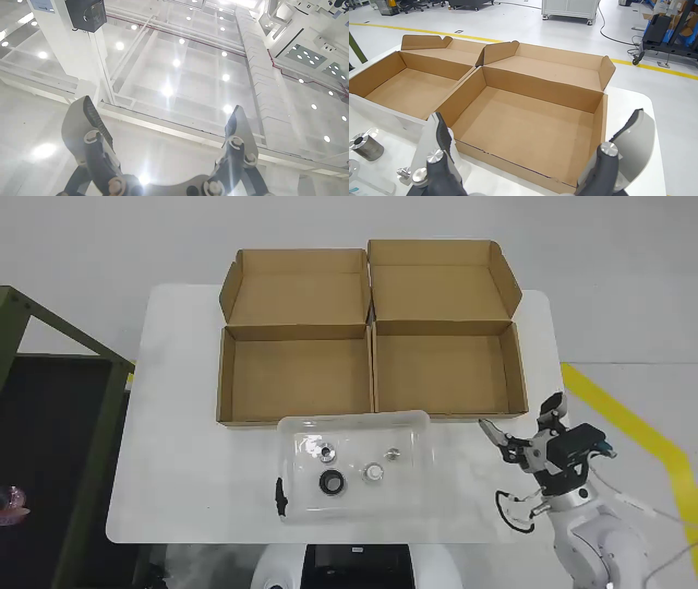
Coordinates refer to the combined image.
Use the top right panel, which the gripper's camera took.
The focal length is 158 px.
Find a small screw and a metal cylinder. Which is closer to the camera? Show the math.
Small screw: at (402, 170), depth ~ 24.5 cm
Metal cylinder: at (366, 147), depth ~ 29.0 cm
Compare the depths: 24.5 < 29.0
Closer to the camera: small screw
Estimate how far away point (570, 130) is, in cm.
35.2
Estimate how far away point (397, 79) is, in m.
0.50
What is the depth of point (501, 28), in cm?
245.8
